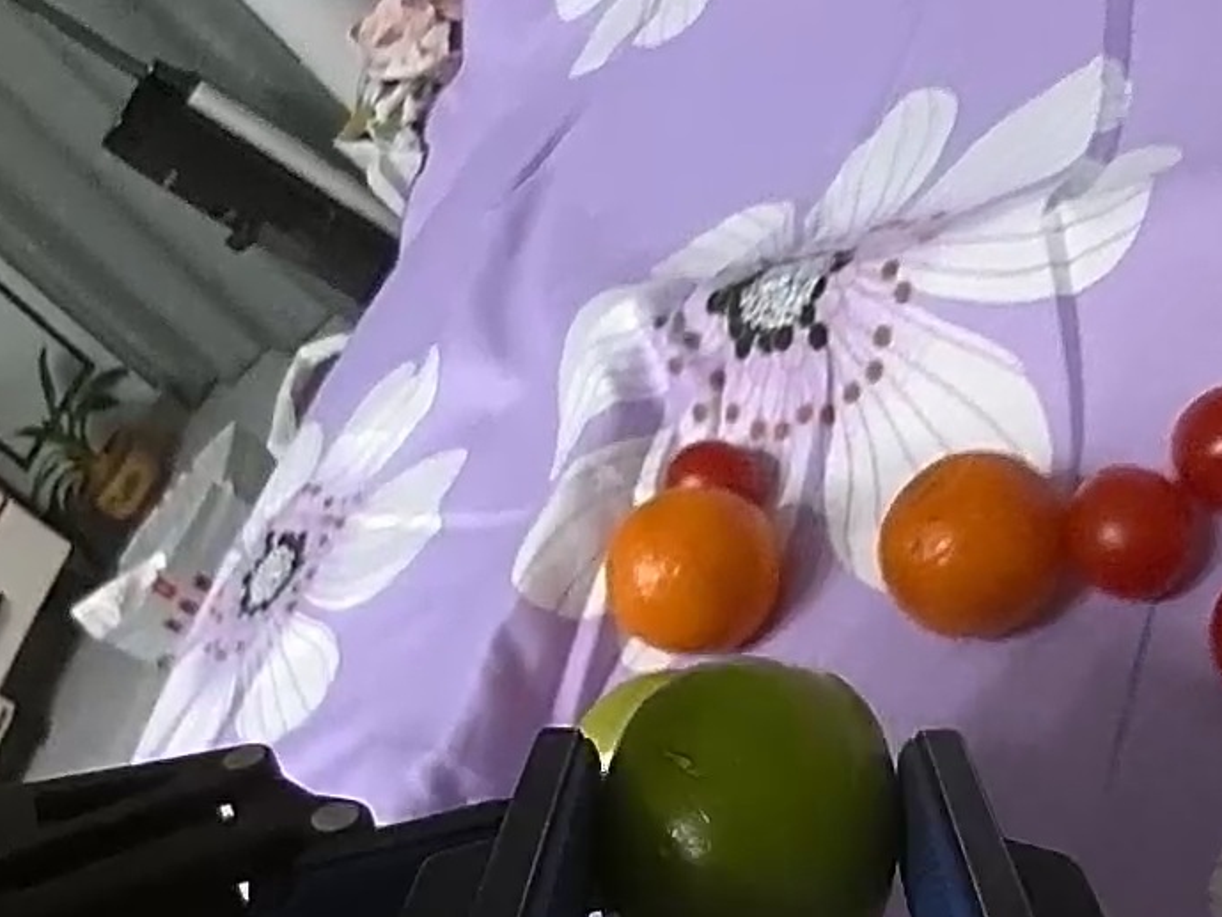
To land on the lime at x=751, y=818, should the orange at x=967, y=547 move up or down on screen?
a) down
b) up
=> a)
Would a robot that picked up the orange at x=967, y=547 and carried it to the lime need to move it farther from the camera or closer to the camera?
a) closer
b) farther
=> a)
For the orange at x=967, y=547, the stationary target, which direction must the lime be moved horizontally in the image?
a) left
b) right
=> b)
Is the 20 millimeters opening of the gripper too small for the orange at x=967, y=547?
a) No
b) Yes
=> b)
